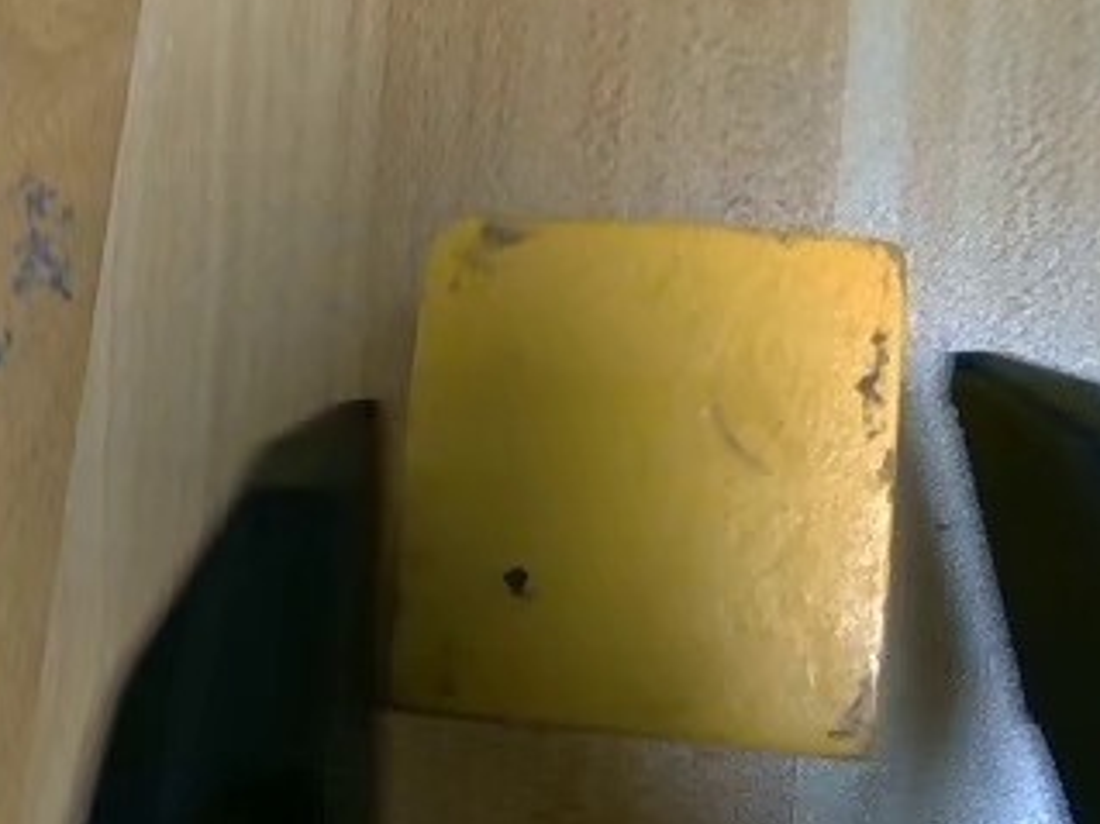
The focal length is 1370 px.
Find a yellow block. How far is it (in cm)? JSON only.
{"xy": [646, 536], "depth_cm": 10.8}
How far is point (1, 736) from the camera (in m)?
0.148
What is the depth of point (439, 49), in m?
0.155
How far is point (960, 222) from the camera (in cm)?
14.7
